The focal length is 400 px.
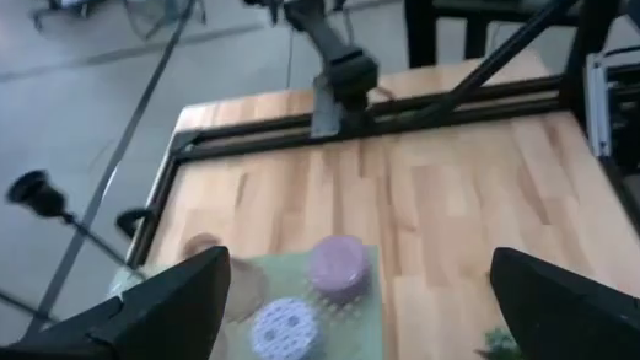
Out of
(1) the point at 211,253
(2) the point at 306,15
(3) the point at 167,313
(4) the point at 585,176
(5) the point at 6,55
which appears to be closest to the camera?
(3) the point at 167,313

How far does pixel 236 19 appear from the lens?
121.19 inches

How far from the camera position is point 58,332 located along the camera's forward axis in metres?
0.062

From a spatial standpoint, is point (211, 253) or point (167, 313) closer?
point (167, 313)

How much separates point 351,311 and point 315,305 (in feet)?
0.126

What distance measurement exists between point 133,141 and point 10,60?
2.061 metres

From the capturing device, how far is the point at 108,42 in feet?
10.751

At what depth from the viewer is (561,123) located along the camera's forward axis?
658mm

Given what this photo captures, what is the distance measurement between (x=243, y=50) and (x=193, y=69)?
1.194 feet

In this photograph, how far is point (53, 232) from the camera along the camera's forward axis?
78.73 inches

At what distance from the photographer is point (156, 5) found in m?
3.374

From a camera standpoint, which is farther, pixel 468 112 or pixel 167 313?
pixel 468 112

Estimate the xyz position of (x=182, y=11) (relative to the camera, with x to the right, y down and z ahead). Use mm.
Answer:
(-1126, -1378, 3316)

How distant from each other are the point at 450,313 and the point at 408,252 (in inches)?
4.07

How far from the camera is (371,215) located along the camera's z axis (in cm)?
62.0

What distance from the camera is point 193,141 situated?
815 millimetres

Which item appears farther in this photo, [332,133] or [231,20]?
[231,20]

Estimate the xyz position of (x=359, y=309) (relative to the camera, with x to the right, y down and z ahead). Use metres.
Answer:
(0.039, 0.127, 0.387)

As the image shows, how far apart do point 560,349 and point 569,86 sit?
715 millimetres

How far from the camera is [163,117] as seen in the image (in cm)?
244.4

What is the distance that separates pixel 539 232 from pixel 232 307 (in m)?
0.420

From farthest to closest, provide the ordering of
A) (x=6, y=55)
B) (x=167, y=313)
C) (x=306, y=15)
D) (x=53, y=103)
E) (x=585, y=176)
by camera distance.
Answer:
(x=6, y=55), (x=53, y=103), (x=306, y=15), (x=585, y=176), (x=167, y=313)

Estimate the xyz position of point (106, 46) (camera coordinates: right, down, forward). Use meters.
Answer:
(-1.722, -1.078, 3.254)
